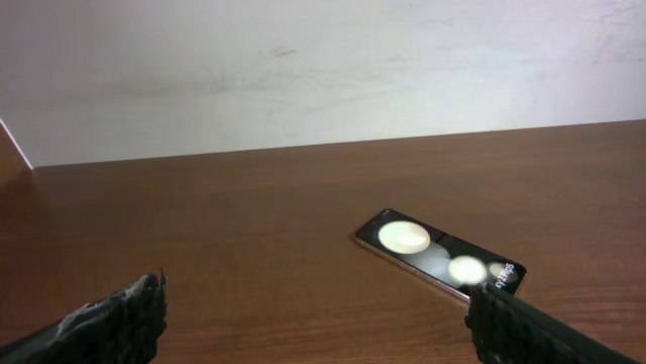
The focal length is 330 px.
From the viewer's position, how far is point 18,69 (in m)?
0.540

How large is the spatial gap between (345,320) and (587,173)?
0.428 m

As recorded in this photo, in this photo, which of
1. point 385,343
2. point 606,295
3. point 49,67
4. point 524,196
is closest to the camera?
point 385,343

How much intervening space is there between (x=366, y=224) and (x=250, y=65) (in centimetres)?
34.0

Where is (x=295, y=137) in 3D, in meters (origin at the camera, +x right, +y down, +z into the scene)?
(-0.053, -0.086, 0.615)

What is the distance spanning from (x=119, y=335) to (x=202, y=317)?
24.4 cm

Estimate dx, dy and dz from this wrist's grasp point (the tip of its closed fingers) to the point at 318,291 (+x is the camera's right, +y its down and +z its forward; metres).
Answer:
(-0.004, 0.072, 0.223)

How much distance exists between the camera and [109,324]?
0.250 feet

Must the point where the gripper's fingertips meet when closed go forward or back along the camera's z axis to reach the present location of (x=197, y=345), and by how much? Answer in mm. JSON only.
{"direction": "forward", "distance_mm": 180}

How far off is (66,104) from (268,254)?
49.1 centimetres

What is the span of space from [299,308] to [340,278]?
53 mm

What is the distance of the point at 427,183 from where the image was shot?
1.563 ft

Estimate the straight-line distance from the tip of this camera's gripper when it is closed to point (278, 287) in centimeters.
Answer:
24.4

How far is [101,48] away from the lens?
0.528 metres

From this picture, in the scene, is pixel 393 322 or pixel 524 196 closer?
pixel 393 322

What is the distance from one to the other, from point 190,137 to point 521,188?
1.809ft

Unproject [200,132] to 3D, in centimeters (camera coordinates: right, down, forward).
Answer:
(-22.8, -9.2, 60.5)

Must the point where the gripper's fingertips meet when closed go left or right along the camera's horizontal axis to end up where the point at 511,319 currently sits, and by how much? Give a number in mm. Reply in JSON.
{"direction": "right", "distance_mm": 47}

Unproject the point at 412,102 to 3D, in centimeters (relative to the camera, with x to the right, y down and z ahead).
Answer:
(16.0, -14.4, 59.0)

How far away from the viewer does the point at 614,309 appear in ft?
0.907

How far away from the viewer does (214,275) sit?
34.5 cm

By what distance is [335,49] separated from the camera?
542 millimetres

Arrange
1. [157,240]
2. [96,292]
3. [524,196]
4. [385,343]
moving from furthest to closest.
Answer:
[524,196] > [157,240] > [96,292] > [385,343]

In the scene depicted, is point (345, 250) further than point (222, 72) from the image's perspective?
No

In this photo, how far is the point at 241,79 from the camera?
0.561 metres

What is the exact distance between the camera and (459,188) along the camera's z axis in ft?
1.507

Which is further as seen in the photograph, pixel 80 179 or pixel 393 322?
pixel 80 179
